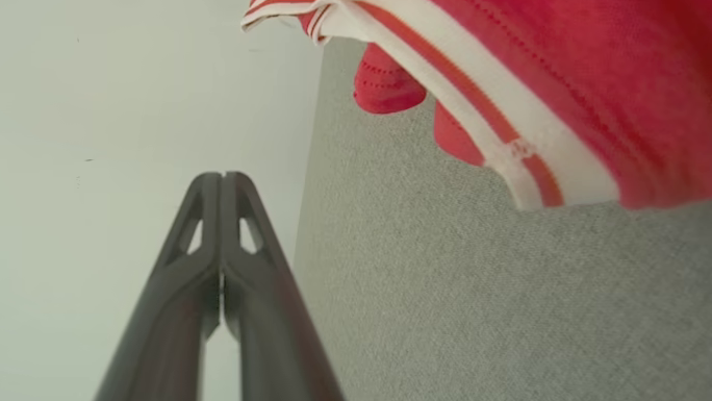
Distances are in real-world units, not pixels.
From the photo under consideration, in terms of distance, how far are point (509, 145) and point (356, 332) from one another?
10.66 inches

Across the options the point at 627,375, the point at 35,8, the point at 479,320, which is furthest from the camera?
the point at 35,8

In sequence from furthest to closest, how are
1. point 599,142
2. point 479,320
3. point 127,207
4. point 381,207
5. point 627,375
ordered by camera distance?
point 127,207, point 381,207, point 479,320, point 627,375, point 599,142

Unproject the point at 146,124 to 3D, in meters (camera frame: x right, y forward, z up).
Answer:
(-0.256, 0.591, 0.091)

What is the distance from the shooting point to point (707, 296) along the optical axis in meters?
0.14

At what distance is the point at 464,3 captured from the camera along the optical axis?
0.367ft

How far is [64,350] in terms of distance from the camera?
702 millimetres

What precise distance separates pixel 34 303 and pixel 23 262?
72mm

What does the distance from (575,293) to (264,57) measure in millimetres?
479

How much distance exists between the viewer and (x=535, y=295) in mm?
196

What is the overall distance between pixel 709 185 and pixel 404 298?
0.20m

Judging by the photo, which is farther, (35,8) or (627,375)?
(35,8)

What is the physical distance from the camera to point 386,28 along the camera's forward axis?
0.412ft

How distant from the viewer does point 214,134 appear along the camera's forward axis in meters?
0.62

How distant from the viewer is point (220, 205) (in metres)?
0.09

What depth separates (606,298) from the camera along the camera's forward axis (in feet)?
0.56

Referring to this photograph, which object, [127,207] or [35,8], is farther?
[127,207]

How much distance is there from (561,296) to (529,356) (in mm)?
30

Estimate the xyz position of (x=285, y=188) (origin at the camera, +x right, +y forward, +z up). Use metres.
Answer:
(-0.095, 0.695, 0.016)

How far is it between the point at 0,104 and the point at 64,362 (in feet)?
1.31

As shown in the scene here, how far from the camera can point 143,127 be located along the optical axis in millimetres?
592

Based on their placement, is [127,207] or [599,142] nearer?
[599,142]

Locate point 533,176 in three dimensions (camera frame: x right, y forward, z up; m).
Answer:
(0.032, 0.105, 0.005)
